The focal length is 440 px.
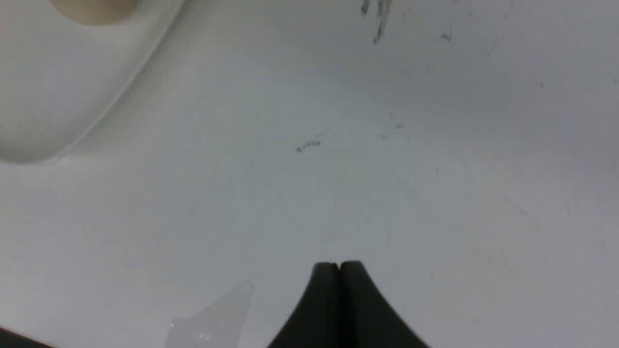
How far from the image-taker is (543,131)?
30.3 centimetres

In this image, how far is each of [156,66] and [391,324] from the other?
0.880 ft

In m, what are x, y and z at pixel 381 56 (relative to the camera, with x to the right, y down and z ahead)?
(0.043, -0.087, 0.304)

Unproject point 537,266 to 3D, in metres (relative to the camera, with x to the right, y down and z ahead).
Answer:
(0.147, 0.057, 0.297)

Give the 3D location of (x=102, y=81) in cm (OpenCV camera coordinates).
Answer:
(-14.5, -6.7, 29.5)

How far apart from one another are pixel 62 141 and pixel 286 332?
0.890ft

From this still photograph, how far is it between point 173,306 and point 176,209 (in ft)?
0.210

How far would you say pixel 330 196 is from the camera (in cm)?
29.7

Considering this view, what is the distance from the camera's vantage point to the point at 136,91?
11.66 inches

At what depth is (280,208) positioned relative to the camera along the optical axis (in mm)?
296

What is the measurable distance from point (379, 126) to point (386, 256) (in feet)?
0.290

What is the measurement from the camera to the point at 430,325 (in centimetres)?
29.3

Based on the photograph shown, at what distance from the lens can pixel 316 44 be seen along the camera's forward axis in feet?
0.995

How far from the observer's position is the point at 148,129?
29.5cm

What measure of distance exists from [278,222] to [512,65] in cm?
19.5

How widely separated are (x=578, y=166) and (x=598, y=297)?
0.293 feet

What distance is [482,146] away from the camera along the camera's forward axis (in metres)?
0.301

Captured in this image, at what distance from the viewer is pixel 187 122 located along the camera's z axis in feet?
0.974
